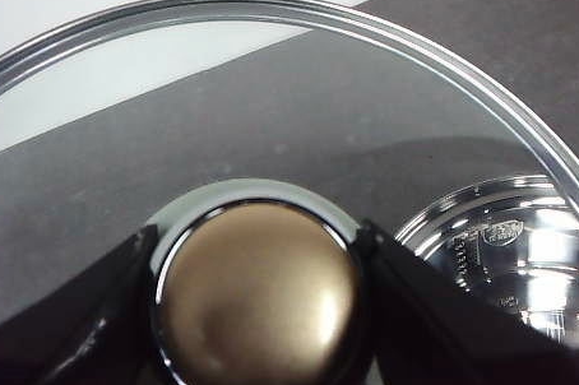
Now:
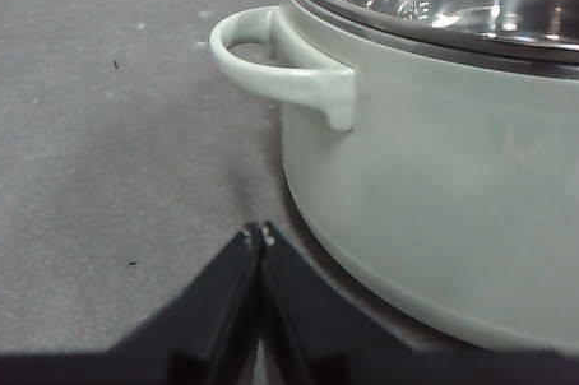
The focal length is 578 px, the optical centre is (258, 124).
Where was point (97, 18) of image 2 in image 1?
[196, 159]
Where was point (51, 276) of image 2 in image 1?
out of view
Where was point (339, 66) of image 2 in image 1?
out of view
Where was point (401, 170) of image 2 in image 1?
out of view
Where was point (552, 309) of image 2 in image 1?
out of view
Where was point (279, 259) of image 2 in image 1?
on the gripper
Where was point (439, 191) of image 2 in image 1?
out of view
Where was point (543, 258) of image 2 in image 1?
out of view
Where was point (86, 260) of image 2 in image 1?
out of view
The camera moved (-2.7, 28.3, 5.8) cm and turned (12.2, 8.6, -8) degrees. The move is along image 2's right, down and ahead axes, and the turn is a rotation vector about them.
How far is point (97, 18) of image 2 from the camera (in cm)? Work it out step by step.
Same point in image 1: (196, 159)
Lens distortion: small
Corrected for the turn = (196, 159) rotated by (-12.2, -8.6, 8) degrees = (89, 273)
Parallax in y = 273 − 18 = 255 px
Pixels from centre = 273 − 124 = 149 px
Depth = (focal length × move down − pixels from centre × move ahead) / parallax = (578 × 28.3 − 149 × 5.8) / 255 = (16357.4 − 864.2) / 255 = 15493.2 / 255 = 60.8 cm
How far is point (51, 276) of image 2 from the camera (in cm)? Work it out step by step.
Same point in image 1: out of view, so can't triangulate
Estimated depth ≈ 30.3 cm
